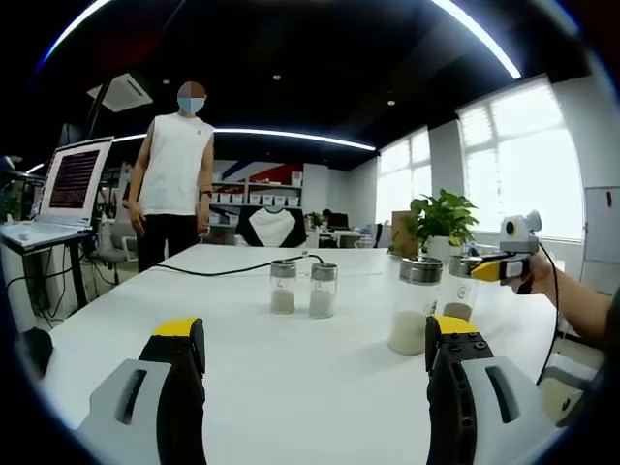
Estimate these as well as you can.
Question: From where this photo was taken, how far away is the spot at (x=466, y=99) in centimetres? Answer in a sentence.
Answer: In camera coordinates, the spot at (x=466, y=99) has a depth of 182.6 cm.

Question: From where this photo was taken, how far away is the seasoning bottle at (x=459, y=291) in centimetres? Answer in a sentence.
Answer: In camera coordinates, the seasoning bottle at (x=459, y=291) has a depth of 22.8 cm.

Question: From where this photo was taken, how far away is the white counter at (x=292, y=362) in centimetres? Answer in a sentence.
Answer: In camera coordinates, the white counter at (x=292, y=362) has a depth of 19.8 cm.

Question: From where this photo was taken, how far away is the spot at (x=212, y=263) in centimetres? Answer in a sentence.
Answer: In camera coordinates, the spot at (x=212, y=263) has a depth of 63.7 cm.

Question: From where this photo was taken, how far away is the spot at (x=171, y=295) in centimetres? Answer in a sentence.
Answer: In camera coordinates, the spot at (x=171, y=295) has a depth of 31.8 cm.

